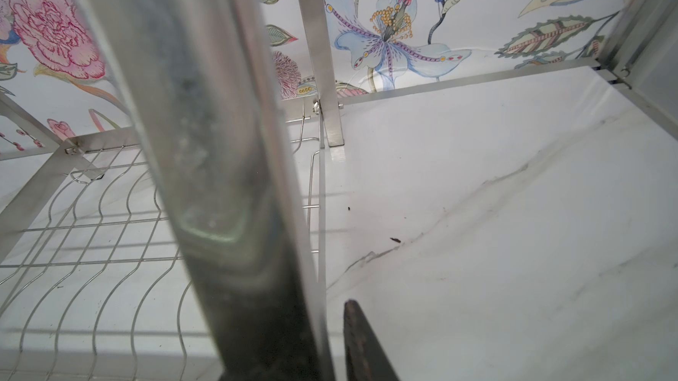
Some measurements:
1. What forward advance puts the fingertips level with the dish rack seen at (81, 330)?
9.2 centimetres
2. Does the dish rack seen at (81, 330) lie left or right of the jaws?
left
